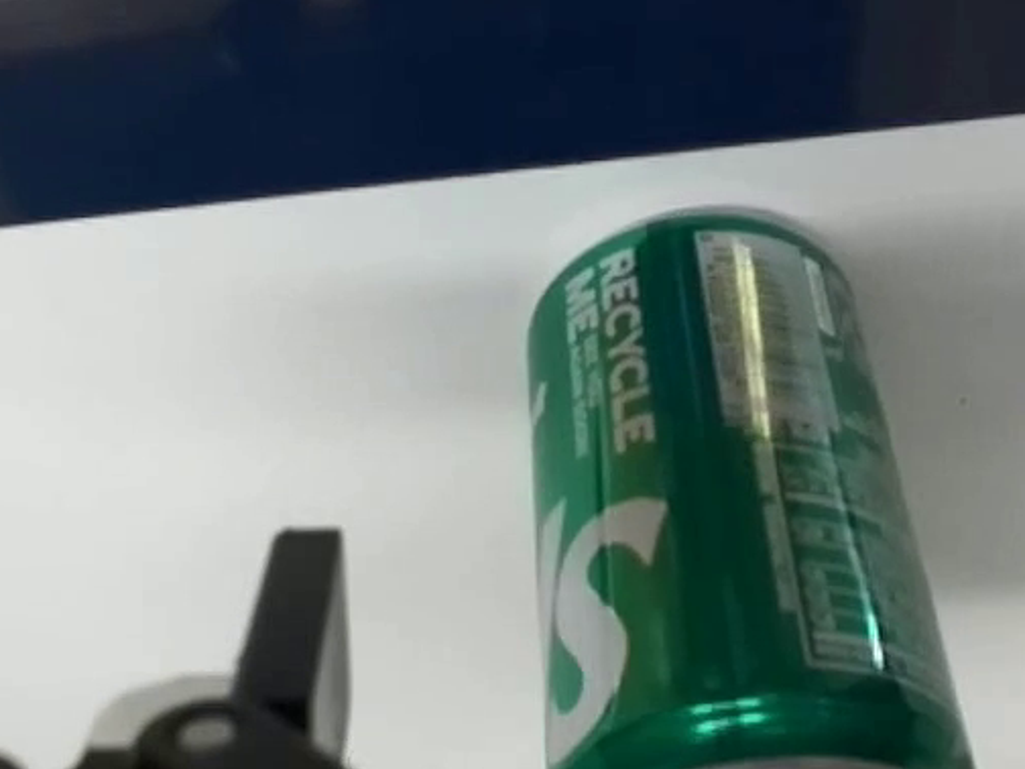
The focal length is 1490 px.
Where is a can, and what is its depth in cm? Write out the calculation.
Position in the image: (716, 507)
Edges: (538, 573), (918, 551)
Apparent size = √((918 - 538)² + (573 - 551)²) = 381 px
True size ≈ 5.4 cm
Depth = focal length × true size / apparent size = 1490 × 5.4 / 381 = 21.1 cm
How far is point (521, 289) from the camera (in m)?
0.259
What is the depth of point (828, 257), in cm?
25.1
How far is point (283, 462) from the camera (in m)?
0.292
